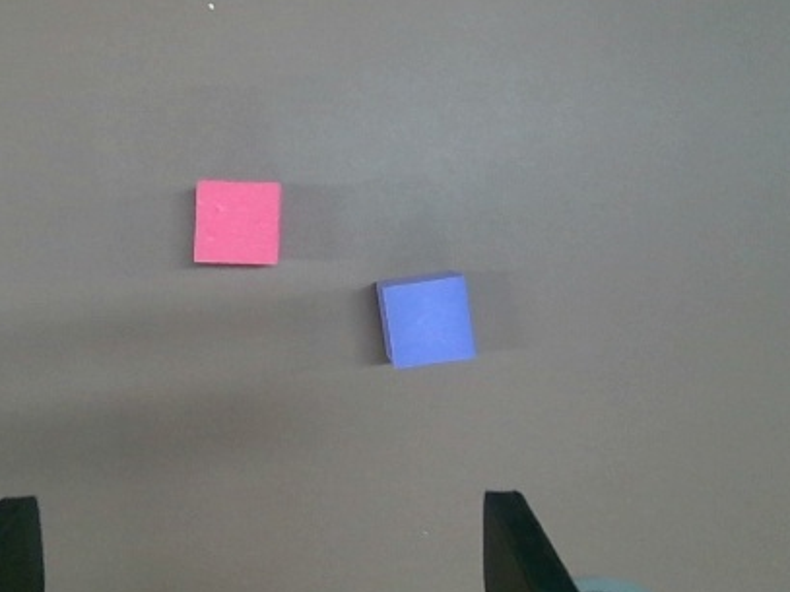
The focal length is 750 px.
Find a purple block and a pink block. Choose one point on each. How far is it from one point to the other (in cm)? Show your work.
Purple block: pixel (427, 323), depth ≈ 53.8 cm
Pink block: pixel (237, 212), depth ≈ 53.7 cm
Difference across the image ≈ 15.7 cm
Depth difference = 53.8 − 53.7 = 0.1 cm
Distance = √(difference across the image² + depth difference²) = √(15.7² + 0.1²) = 15.7 cm
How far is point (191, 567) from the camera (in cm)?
60.0
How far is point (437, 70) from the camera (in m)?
0.594
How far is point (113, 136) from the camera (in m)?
0.593
